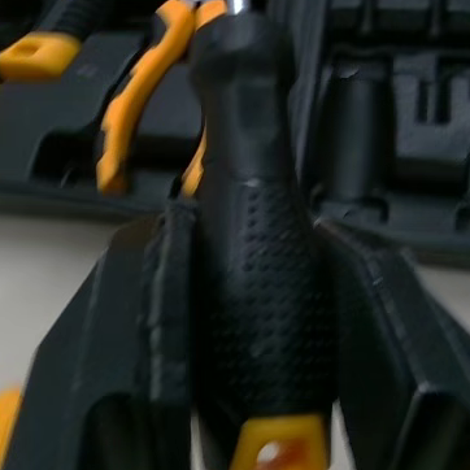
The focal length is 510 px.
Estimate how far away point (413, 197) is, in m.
0.196
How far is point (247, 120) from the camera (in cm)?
8.8
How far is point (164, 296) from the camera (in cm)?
6.2
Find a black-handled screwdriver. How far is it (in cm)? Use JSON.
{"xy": [266, 387], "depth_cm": 7.3}
